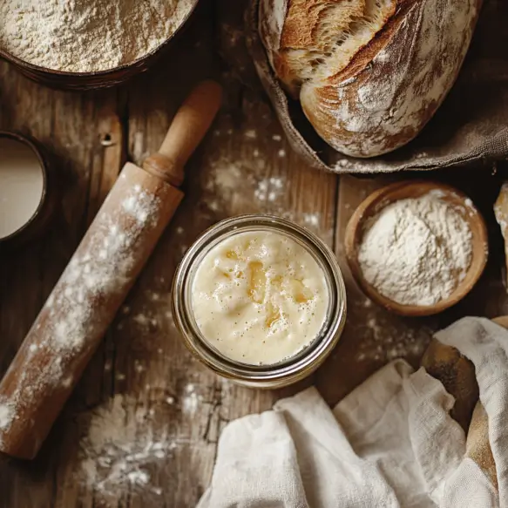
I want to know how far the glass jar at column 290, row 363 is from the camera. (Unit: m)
0.575m
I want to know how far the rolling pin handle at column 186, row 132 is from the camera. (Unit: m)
0.632m
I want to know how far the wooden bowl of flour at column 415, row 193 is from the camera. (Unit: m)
0.642m
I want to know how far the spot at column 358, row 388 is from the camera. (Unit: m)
0.655m
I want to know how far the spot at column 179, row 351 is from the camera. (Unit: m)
0.659m
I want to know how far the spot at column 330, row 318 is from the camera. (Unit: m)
0.580m
